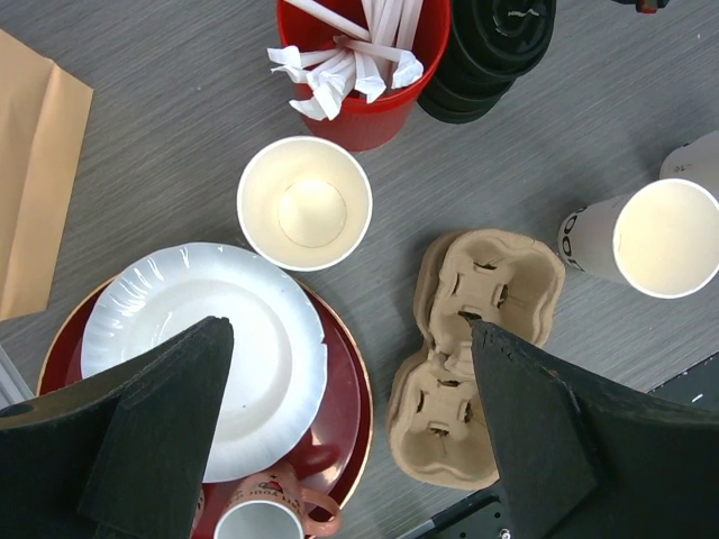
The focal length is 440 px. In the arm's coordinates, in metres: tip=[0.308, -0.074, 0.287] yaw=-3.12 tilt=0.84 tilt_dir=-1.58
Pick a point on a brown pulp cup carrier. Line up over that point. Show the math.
Brown pulp cup carrier: pixel (455, 357)
Where the gripper would land: (342, 280)
Gap right in the image ~ 0.089 m
Gap up in the image ~ -0.057 m
Image right, in the arm's axes = (cos(yaw), sin(yaw)) = (cos(-3.12), sin(-3.12)) = (-1.000, -0.022)
Image up, in the arm's axes = (-sin(yaw), cos(yaw)) = (0.022, -1.000)
Move = gap right * image right + gap up * image up = 0.089 * (-1.000, -0.022) + (-0.057) * (0.022, -1.000) = (-0.090, 0.055) m
Goal = tip + move = (0.308, -0.074) + (-0.090, 0.055) = (0.218, -0.019) m
Length of the move = sqrt((-0.090)**2 + 0.055**2) = 0.105 m
Lined up to begin with (within 0.02 m)? 0.105 >= 0.02, so no
